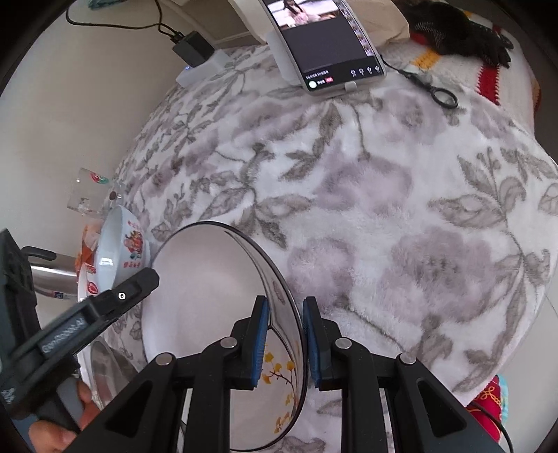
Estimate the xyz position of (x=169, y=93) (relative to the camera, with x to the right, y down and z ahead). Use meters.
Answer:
(-0.270, -0.362, 0.359)

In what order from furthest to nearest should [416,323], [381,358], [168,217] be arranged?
1. [168,217]
2. [416,323]
3. [381,358]

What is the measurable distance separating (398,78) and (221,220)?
20.9 cm

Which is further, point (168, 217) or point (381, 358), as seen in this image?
point (168, 217)

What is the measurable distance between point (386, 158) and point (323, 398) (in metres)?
0.168

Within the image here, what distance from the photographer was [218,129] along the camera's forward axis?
0.213 metres

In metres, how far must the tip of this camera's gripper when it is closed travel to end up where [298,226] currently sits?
0.053

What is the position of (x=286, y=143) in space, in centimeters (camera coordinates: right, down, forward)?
(0.3, -8.5, 16.5)

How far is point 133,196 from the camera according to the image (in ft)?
0.964

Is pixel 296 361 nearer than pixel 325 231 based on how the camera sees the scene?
Yes

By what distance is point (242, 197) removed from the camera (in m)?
0.174

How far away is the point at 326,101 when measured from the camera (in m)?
0.152

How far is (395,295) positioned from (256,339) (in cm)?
8.2

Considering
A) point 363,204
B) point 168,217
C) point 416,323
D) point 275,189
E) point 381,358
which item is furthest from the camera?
point 168,217

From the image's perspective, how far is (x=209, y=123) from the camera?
0.747ft

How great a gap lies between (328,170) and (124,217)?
8.26 inches

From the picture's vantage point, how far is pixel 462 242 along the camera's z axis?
0.096m

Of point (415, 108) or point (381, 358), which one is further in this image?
point (415, 108)

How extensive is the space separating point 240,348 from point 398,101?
7.83 inches

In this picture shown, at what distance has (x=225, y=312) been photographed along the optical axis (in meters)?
0.151

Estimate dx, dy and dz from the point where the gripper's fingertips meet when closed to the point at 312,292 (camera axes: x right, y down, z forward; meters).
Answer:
(0.018, -0.006, 0.004)

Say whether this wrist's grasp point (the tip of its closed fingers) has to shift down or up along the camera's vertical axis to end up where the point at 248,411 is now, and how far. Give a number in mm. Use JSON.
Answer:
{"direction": "down", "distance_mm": 82}

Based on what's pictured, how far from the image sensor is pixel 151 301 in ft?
0.580

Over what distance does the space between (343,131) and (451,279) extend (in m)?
0.129

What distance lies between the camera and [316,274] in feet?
0.442

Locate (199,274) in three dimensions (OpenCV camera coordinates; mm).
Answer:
(-68, 24, 165)

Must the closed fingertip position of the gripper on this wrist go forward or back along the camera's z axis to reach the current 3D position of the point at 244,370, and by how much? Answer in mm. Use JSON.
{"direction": "back", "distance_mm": 63}
